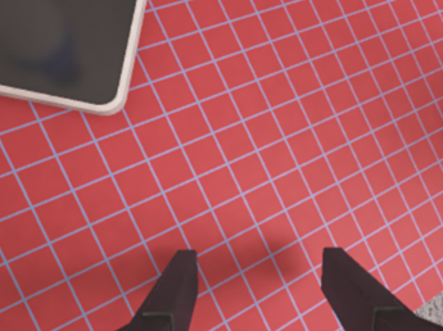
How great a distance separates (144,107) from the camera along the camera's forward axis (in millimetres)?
127

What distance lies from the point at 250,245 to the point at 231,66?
0.309 ft

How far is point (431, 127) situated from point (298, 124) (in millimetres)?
89

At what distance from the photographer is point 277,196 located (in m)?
0.126

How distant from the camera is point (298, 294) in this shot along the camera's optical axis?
0.117 meters

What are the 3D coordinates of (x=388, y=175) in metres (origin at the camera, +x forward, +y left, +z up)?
(0.136, -0.098, -0.006)

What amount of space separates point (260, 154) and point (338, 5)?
0.104 m

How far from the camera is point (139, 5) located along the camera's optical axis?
12.8 centimetres

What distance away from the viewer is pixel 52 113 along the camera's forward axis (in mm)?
121

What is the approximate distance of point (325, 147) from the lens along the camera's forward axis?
13.4cm

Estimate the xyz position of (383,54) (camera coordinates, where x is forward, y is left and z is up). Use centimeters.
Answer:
(15.0, -9.9, 6.7)

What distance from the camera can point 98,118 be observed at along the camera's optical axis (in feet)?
0.404

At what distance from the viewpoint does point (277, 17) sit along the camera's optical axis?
0.478 ft
